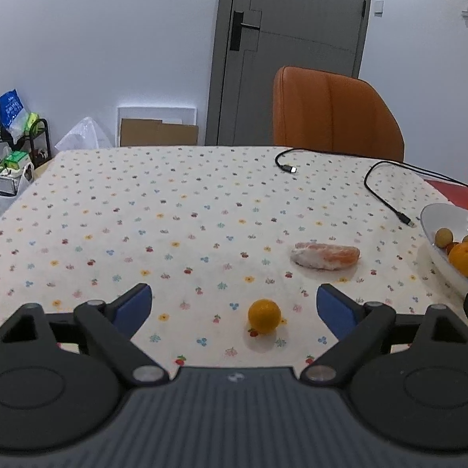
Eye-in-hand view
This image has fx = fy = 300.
- Give your best guess for how wide the small orange seen at x=263, y=315 is. Report lengths in inches. No need to be exact.
- 1 in.
- i need the depth for the small orange seen at x=263, y=315
Report lengths in inches. No need to be exact.
- 8 in.
